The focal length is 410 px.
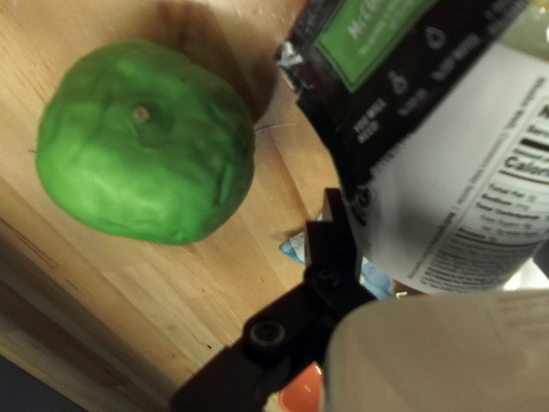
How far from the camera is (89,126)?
118mm

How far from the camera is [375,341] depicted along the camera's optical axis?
0.070 metres

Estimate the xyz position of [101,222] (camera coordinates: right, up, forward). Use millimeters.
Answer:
(-54, -5, 128)

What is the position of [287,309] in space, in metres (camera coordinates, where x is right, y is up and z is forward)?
(0.003, -0.026, 0.102)

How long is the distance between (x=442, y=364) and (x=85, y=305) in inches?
10.77

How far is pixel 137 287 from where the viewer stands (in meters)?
0.266

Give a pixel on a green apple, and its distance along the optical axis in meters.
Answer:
(144, 145), 0.121 meters

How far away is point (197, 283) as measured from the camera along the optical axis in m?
0.258

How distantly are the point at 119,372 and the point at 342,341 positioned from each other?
1.090 ft

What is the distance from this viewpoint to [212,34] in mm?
157

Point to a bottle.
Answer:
(482, 195)

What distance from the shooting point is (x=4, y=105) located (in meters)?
0.184

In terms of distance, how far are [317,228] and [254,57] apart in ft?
0.247

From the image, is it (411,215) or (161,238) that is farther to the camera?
(161,238)

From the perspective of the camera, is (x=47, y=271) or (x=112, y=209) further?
(x=47, y=271)

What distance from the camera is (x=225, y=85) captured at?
0.143 meters

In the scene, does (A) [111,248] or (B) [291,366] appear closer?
(B) [291,366]

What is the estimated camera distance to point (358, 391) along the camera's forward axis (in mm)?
63

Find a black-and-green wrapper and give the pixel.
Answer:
[402,81]

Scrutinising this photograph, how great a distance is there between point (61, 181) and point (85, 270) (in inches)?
6.10
